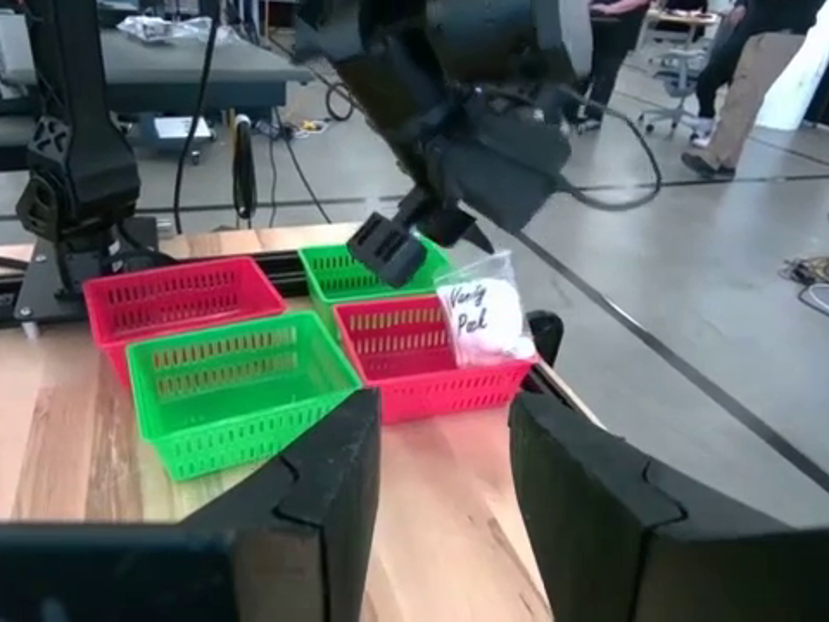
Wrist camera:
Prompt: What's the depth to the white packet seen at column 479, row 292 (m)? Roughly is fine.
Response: 0.48

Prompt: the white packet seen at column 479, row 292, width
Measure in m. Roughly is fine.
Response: 0.07

